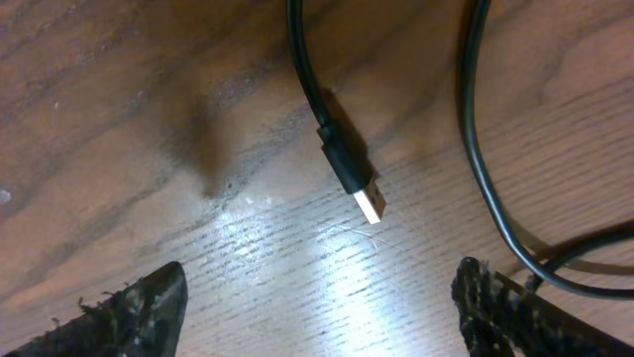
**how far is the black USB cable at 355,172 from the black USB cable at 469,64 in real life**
49mm

